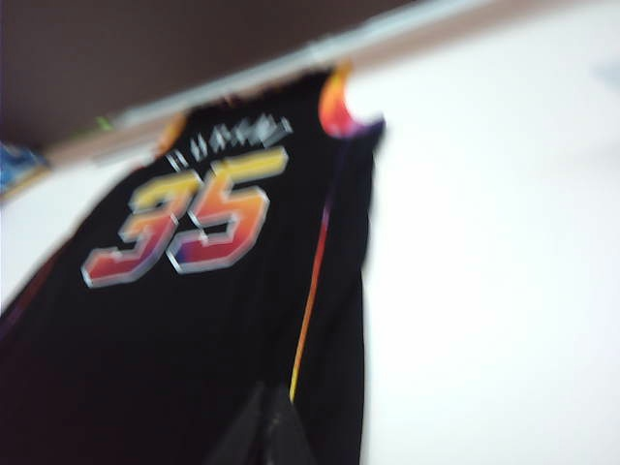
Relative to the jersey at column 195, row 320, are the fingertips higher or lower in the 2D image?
Lower.
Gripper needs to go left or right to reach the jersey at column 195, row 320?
Left.
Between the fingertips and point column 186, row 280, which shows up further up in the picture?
Point column 186, row 280.
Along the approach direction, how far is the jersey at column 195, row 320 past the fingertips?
20.9 cm.
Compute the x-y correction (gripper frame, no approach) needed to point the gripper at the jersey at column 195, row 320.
9.5 cm left, 17.3 cm down.
